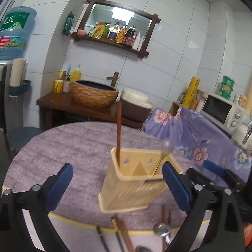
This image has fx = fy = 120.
Question: How far off is the cream plastic utensil holder at pixel column 132, row 186 from whoever took this picture?
Answer: It's 17.8 centimeters away.

Question: The purple-clothed round table at pixel column 70, row 153 — depth?
Answer: Depth: 36.2 centimeters.

Question: Is the metal spoon at pixel column 167, row 146 less than 20 centimeters away from where the picture was taken?
Answer: No

Question: Pick the nearer of the point at column 101, row 180 and the point at column 40, row 54.
Answer: Closer: the point at column 101, row 180

Question: Camera-to-point at column 112, row 214 range?
Answer: Around 22.8 centimeters.

Question: The point at column 148, row 119 or the point at column 34, row 155: which one is farther away from the camera?
Answer: The point at column 148, row 119 is the more distant one.

Question: Compute the depth of the point at column 76, row 204 in camera coordinates.
Answer: About 21.8 centimeters from the camera.

Question: Guess how far the point at column 123, row 74 is from the lens.
Answer: Close to 112.0 centimeters.

